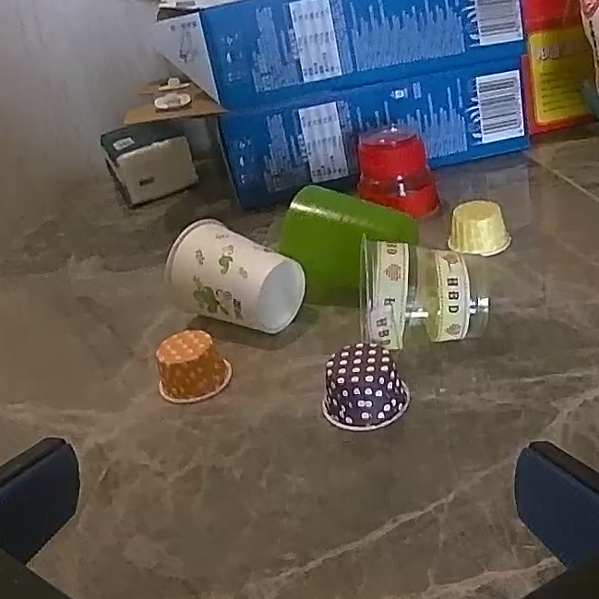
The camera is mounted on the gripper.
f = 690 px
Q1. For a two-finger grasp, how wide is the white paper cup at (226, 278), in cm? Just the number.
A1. 5.8

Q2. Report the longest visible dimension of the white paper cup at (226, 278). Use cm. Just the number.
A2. 10.0

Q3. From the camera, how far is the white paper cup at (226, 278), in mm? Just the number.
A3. 462

